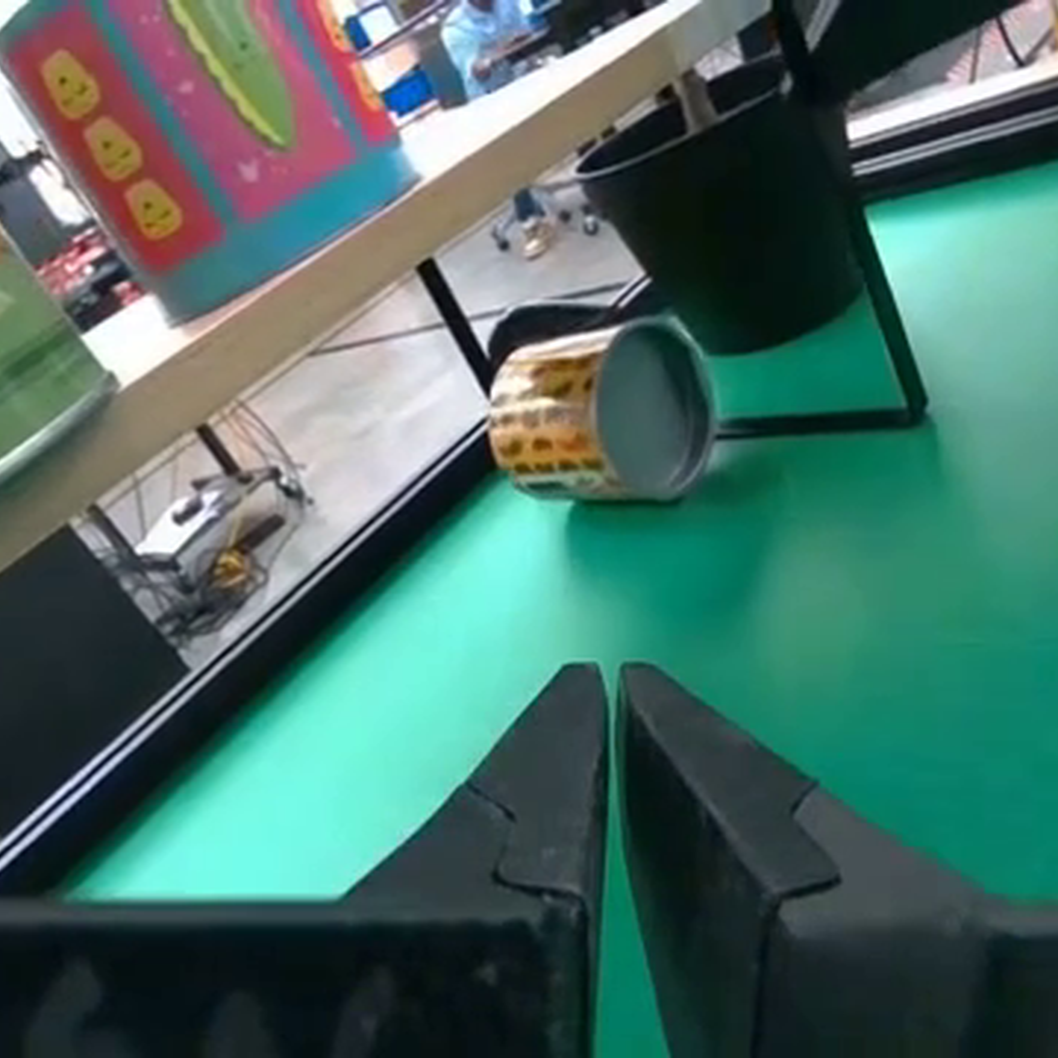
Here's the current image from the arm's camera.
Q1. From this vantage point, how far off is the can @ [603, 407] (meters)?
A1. 0.338

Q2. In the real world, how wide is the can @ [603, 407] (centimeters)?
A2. 6.0

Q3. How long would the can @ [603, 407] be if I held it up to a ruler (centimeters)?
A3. 8.4

